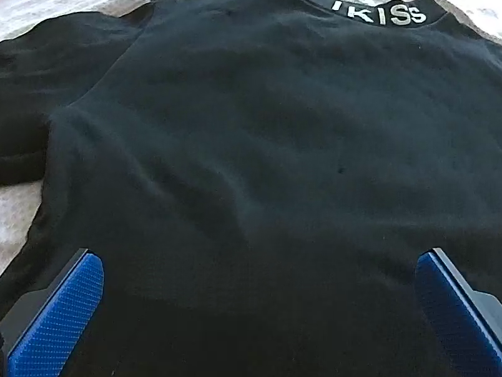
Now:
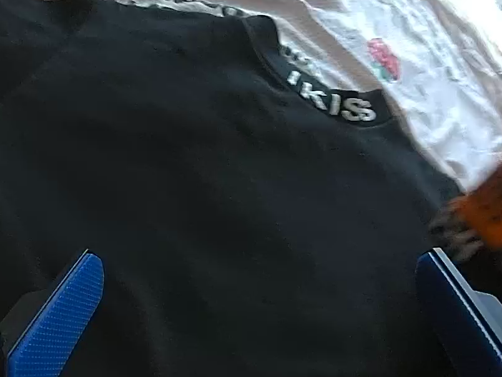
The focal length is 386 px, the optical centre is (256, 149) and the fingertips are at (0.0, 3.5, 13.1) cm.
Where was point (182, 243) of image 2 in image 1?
[257, 137]
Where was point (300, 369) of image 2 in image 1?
[383, 224]
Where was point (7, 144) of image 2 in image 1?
[111, 100]
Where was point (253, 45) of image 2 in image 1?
out of view
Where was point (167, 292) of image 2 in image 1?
[249, 174]
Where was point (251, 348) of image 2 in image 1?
[332, 209]
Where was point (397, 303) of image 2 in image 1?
[488, 165]
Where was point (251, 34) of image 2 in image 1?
out of view
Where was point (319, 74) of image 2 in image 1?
[366, 0]
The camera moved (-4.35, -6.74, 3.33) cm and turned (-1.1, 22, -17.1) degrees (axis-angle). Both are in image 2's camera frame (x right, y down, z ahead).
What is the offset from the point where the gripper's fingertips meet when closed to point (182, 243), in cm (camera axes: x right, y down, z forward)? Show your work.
Same point in image 1: (257, 137)
Lens distortion: small
Without the rotation = (257, 137) rotated by (1.1, -22, 17.1) degrees = (109, 106)
Parallax in y = 106 - 243 = -137 px
Pixels from centre = 106 - 149 = -43 px
Depth = (focal length · move down - pixels from centre · move ahead) / parallax = (386 · (-6.74) - (-43) · 3.33) / (-137) = (-2601.64 - (-143.19)) / (-137) = -2458.45 / (-137) = 17.9 cm
Right of the camera ≈ -3.6 cm
Down from the camera ≈ 4.5 cm
From the fingertips = (right, down, depth) - fingertips = (-3.6, 4.5, 17.9) - (0.0, 3.5, 13.1) = (-3.6, 1.0, 4.8) cm
Would closing now pinch that exact spot? no
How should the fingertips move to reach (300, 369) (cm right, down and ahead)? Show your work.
Same point in image 1: (383, 224)
Lens distortion: too large to triangulate
Estimated depth ≈ 16.9 cm
Right of the camera ≈ 2.2 cm
Down from the camera ≈ 11.0 cm
From the fingertips = (right, down, depth) - fingertips = (2.2, 11.0, 16.9) - (0.0, 3.5, 13.1) = (2.2, 7.5, 3.8) cm
Would closing now pinch that exact spot? no
